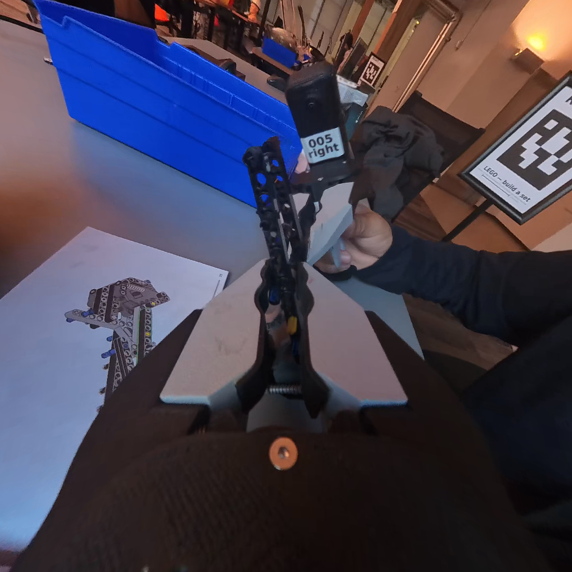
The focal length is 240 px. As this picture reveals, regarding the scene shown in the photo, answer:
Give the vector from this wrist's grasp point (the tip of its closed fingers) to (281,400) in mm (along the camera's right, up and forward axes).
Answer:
(-3, -102, 30)

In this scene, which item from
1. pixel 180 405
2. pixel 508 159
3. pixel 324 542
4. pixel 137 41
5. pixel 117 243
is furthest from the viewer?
pixel 508 159

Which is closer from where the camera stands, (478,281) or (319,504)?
(319,504)

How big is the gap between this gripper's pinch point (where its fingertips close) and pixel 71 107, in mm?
363

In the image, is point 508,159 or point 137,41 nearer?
point 137,41

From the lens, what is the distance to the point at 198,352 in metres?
0.077

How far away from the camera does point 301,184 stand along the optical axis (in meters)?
0.239

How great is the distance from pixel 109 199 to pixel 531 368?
476 millimetres

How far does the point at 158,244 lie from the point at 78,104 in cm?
22.9

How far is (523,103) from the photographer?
422.3cm

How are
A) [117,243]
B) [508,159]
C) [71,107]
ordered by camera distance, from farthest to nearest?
1. [508,159]
2. [71,107]
3. [117,243]

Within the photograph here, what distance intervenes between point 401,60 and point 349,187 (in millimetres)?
6929

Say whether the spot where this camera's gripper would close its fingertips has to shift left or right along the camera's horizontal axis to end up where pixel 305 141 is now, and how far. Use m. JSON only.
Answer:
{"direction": "right", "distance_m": 0.021}

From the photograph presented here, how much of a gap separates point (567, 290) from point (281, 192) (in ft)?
1.151

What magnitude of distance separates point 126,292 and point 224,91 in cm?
41.0

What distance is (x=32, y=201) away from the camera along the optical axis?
0.208 metres

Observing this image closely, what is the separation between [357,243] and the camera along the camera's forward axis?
262mm

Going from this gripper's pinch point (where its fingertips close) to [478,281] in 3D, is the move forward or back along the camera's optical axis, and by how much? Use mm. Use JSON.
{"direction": "forward", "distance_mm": 177}

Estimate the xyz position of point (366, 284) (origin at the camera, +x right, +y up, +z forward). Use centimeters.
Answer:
(11.4, 0.1, 33.8)

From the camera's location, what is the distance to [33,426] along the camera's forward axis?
4.80 inches

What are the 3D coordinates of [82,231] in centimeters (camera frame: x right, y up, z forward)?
(-17.7, 4.7, 20.8)

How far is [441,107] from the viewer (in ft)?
14.915

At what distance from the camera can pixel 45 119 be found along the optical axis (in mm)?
289

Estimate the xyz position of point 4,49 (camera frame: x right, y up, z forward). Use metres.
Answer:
(-0.417, 0.351, 0.356)

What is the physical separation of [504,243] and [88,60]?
5.044 metres

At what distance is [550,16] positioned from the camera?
3.577 meters

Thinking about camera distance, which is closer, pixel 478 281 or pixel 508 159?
pixel 478 281
